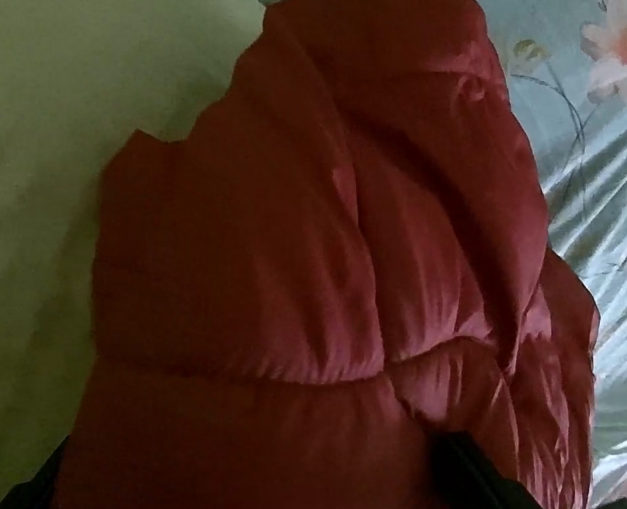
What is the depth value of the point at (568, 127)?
~13.7 in
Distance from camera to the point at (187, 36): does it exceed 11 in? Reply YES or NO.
NO
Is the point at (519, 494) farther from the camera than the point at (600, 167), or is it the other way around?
The point at (600, 167)
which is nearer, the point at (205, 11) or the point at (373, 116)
The point at (373, 116)
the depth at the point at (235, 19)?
~7.1 in
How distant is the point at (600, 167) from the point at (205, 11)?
~17.1 in
